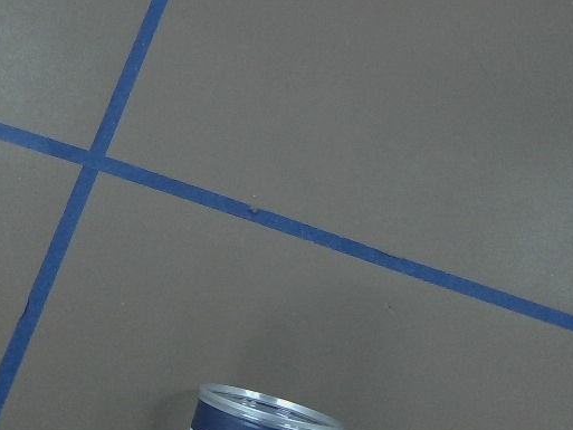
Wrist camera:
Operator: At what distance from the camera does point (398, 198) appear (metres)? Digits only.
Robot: 0.35
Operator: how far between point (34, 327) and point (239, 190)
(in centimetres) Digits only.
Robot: 14
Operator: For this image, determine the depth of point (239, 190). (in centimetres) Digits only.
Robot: 33
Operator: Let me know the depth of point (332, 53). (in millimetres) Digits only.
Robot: 361
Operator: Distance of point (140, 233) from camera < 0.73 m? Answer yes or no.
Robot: Yes.
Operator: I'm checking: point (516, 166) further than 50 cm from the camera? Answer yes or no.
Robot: No.
